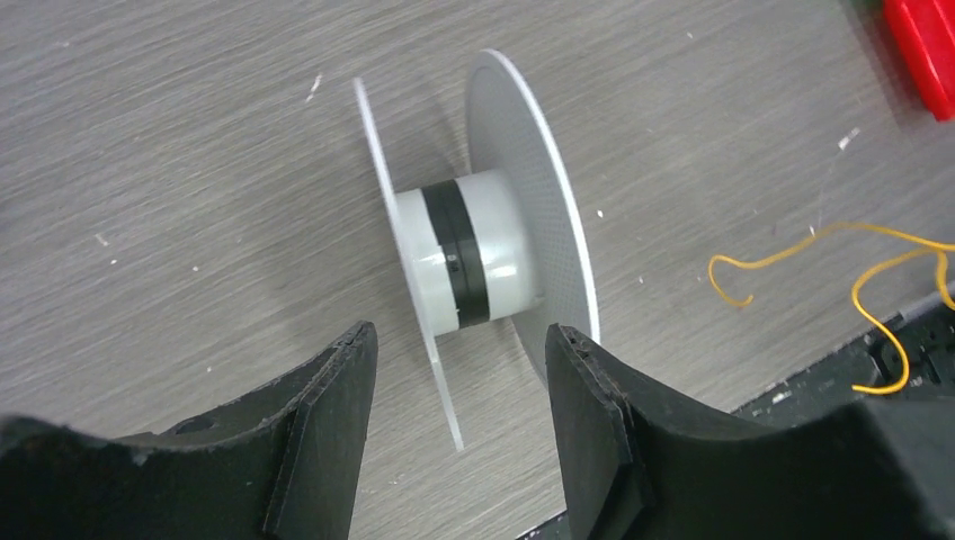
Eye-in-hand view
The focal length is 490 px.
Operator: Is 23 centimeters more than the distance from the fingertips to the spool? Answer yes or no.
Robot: Yes
